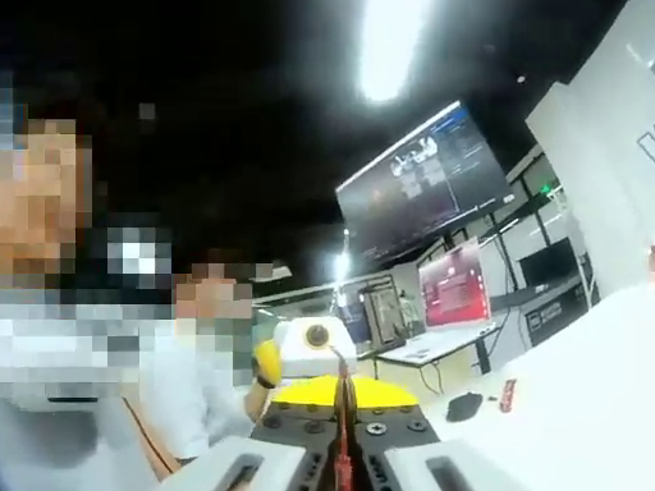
how far away is the spot at 526,163 from the camera in this shot
Reply in plain English.
=> The camera is 2.95 m from the spot at 526,163.
From this vantage point, how far off is the spot at 468,432? Reply in plain English.
=> Somewhere near 0.32 m.
The spot at 404,95 or the spot at 462,188, which one's closer? Reply in plain English.
=> The spot at 462,188 is in front.
Of the spot at 514,120 and the spot at 434,283, which is a longer way from the camera? Reply in plain English.
=> That's the spot at 514,120.
How far does the spot at 317,49 lie from the point of view of this shot? Reply in plain English.
=> Close to 1.56 m.
How far are the spot at 526,163 and the spot at 317,49 from each other? Reply in plain English.
=> Best guess: 3.21 m.
